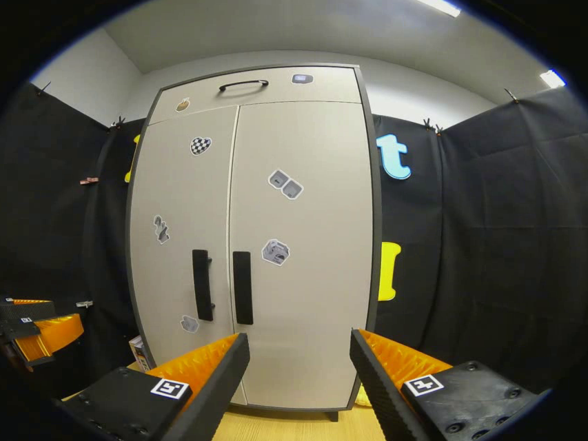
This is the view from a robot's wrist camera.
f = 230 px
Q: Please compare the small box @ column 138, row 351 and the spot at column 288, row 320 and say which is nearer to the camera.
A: spot at column 288, row 320
